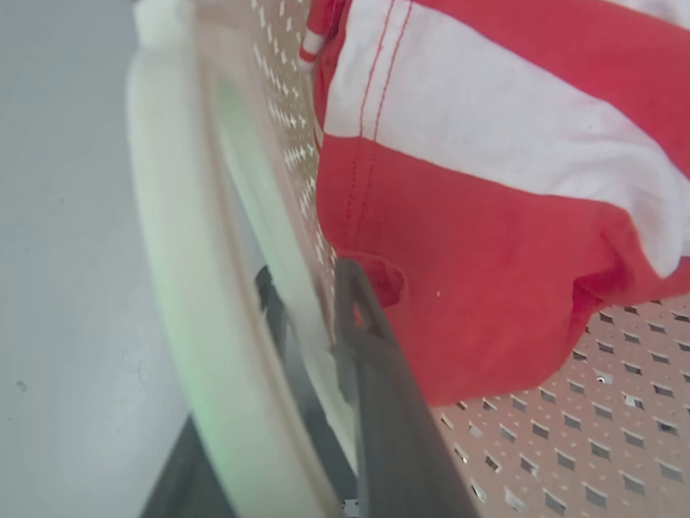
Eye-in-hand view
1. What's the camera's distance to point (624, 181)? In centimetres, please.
approximately 16 centimetres
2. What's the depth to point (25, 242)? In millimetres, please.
approximately 362 millimetres
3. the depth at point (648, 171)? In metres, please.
approximately 0.16 metres
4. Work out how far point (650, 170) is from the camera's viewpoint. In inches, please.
approximately 6 inches
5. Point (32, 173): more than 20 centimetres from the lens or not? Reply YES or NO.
YES
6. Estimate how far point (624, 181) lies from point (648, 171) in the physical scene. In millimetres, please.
approximately 8 millimetres
